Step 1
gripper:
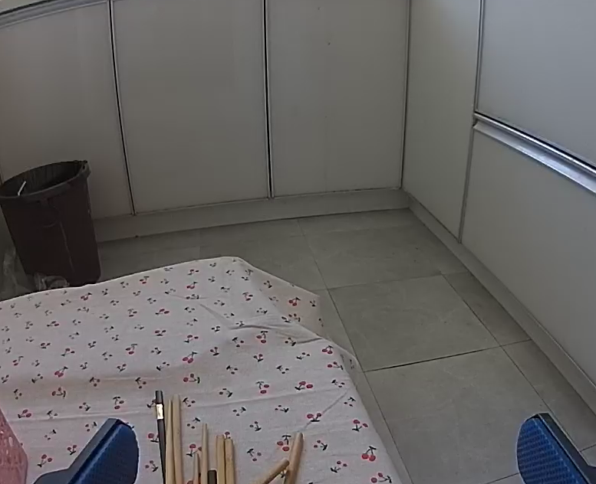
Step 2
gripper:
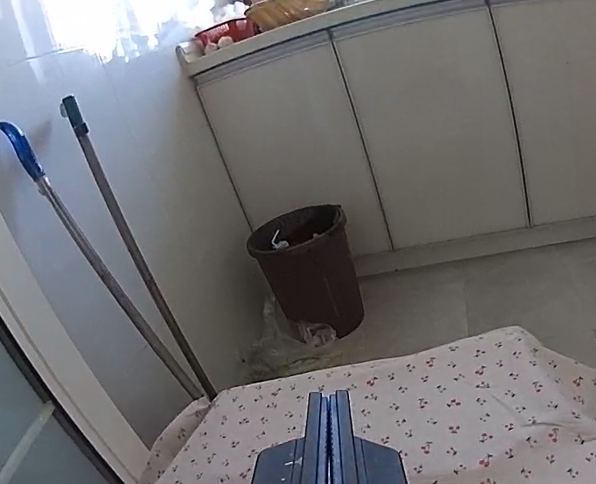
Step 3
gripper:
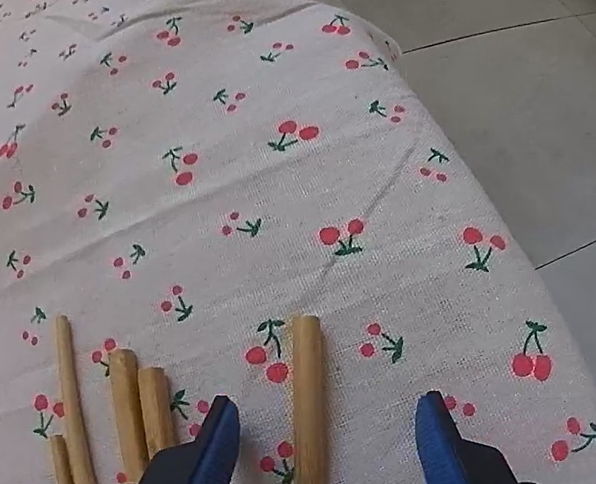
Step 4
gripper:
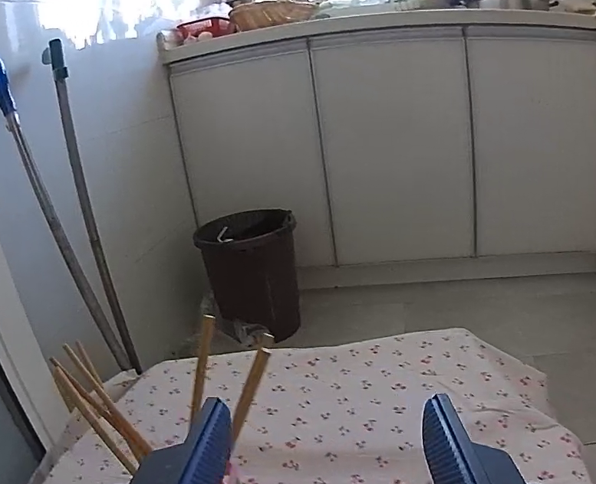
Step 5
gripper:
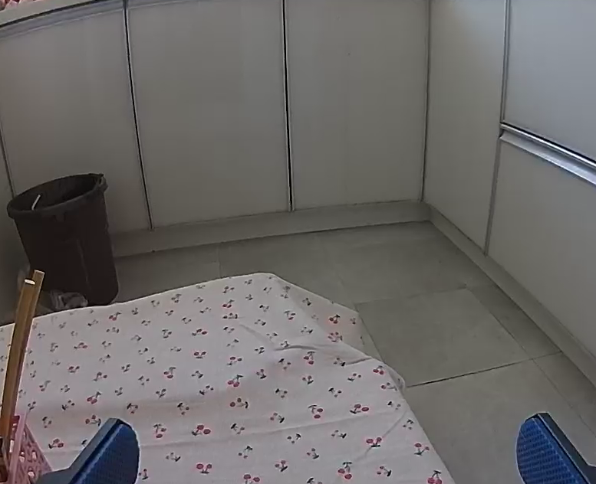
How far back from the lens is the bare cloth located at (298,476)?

The bare cloth located at (298,476) sits about 35.5 centimeters away.

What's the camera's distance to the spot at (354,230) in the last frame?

Approximately 141.1 centimeters.

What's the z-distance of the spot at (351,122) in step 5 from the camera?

I'd say 127.2 centimeters.

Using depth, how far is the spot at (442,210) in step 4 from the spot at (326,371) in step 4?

roughly 78.9 centimeters

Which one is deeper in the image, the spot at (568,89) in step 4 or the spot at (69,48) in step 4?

The spot at (568,89) in step 4, by depth.

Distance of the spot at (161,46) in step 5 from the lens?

Depth: 109.8 centimeters.

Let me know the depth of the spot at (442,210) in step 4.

Looks like 125.3 centimeters.

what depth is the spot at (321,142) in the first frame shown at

I'd estimate 132.6 centimeters.

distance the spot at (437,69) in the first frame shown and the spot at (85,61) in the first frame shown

Roughly 90.2 centimeters in a straight line.

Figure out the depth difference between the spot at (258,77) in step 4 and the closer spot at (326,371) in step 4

60.9 centimeters.

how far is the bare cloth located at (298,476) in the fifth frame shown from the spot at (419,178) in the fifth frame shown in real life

Looks like 115.2 centimeters.

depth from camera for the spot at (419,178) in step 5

That's 137.8 centimeters.

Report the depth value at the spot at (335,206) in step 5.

Its depth is about 137.4 centimeters.

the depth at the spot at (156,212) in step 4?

115.3 centimeters.

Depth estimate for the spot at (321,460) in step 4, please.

Estimated at 45.1 centimeters.

